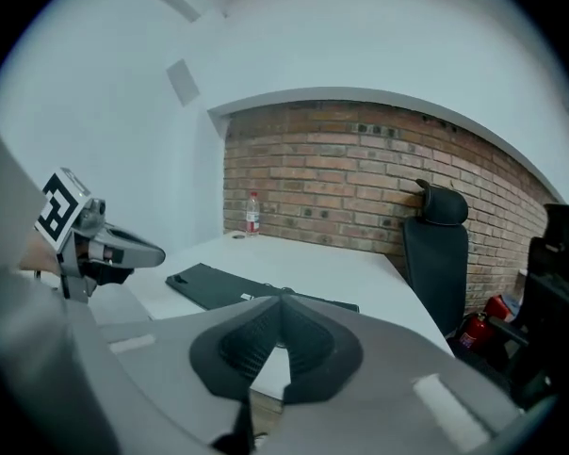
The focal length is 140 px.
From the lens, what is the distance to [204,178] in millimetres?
669

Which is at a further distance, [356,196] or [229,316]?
[356,196]

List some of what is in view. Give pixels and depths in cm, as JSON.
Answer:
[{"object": "keyboard", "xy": [217, 285], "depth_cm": 29.9}]

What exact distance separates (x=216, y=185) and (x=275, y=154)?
1.228ft

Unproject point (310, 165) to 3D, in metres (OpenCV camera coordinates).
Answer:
(0.120, -0.287, 0.622)

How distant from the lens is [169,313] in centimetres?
21.0

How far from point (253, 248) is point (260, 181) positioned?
349mm

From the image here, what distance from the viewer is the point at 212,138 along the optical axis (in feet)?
2.136

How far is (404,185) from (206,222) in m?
0.997

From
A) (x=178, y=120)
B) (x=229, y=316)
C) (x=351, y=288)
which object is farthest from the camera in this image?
(x=178, y=120)

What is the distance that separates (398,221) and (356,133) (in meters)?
0.438

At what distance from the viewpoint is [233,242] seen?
2.056 feet

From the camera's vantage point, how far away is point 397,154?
49.3 cm

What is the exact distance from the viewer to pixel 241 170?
73.2 cm

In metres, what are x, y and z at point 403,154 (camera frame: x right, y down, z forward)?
(0.527, -0.326, 0.483)

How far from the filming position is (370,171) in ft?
1.798

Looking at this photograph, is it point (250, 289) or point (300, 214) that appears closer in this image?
point (250, 289)

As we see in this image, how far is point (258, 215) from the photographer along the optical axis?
68.6 centimetres
